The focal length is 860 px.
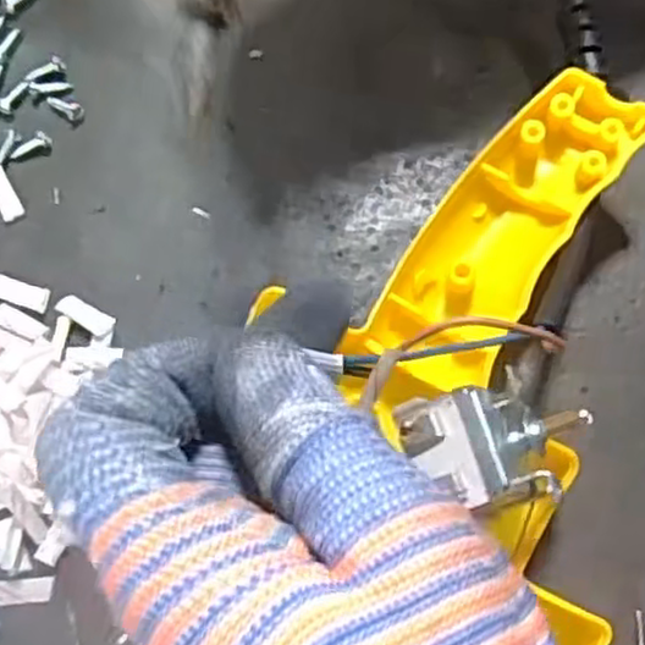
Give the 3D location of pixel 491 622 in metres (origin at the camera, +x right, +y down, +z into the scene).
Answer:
(0.026, 0.047, 0.130)

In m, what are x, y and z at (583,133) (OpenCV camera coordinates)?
(0.076, -0.054, 0.253)

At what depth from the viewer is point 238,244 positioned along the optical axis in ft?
0.916

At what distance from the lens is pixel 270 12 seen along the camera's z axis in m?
0.308

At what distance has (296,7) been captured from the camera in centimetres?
30.7

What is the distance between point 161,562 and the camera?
0.138 meters

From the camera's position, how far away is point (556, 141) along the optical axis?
0.847ft

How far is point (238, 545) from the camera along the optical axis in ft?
0.461

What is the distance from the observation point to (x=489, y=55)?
29.5 centimetres

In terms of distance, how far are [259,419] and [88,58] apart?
193 mm

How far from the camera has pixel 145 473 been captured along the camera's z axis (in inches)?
5.88

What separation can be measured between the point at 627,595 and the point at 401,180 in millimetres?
146

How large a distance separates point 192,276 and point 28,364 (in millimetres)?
57

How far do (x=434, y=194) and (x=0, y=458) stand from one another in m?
0.155

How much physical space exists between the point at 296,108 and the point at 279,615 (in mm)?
200

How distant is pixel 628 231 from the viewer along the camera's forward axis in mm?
274

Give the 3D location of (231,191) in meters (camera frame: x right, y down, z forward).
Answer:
(-0.029, -0.042, 0.286)
